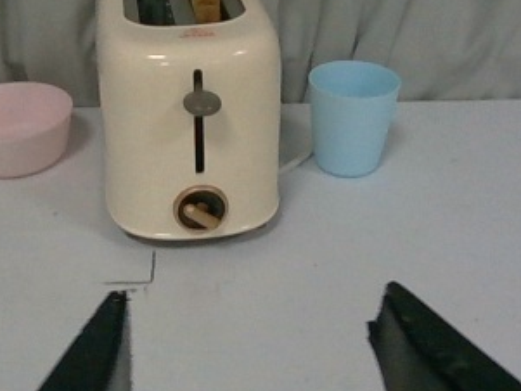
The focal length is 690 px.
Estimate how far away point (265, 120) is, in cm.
48.4
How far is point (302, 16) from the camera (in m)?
0.663
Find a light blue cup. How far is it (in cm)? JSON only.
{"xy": [341, 147], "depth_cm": 58.8}
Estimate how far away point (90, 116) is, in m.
0.708
